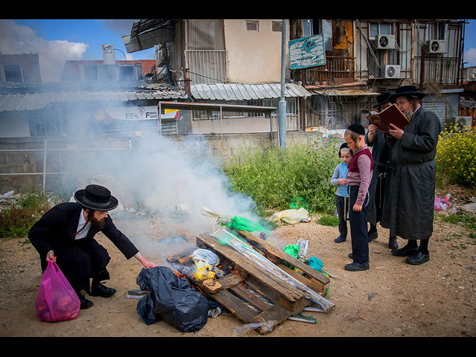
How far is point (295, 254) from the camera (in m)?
4.352
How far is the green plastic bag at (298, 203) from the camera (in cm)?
679.7
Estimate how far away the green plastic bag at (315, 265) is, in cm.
392.4
